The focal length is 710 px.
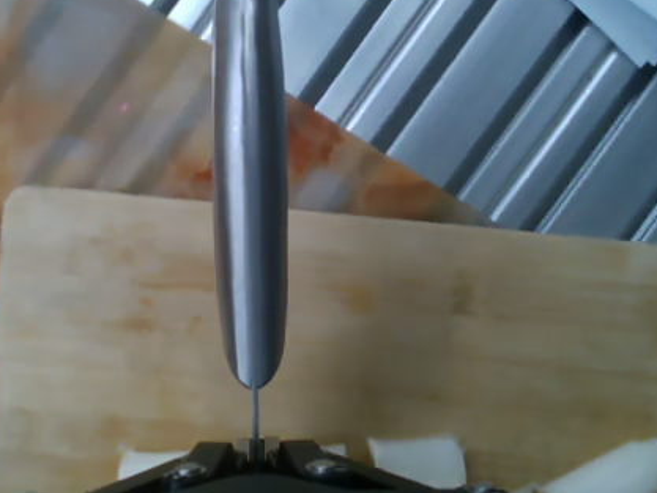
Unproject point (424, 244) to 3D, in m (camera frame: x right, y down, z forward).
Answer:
(0.042, -0.001, 0.315)

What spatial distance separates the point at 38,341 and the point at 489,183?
216mm

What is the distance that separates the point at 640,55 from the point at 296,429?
0.230m

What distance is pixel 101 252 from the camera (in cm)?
30.4

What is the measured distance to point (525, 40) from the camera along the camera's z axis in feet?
1.114

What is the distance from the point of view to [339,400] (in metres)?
0.313

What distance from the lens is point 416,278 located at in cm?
31.5

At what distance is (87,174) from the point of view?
321mm

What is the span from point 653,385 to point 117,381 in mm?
234

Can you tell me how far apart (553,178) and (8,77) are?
0.839 ft

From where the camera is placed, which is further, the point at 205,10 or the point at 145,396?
the point at 205,10

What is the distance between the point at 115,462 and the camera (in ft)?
1.002

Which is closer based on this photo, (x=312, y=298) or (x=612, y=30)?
(x=312, y=298)

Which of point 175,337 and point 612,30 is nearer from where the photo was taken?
point 175,337

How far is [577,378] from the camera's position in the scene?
32.2 cm

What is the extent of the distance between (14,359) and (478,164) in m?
0.227

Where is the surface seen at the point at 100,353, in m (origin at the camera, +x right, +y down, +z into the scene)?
(-0.100, 0.047, 0.304)

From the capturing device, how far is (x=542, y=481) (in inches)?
12.64

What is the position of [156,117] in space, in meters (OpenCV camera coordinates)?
(-0.079, -0.060, 0.324)

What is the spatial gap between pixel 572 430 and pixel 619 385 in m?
0.029

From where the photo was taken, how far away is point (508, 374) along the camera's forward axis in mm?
319
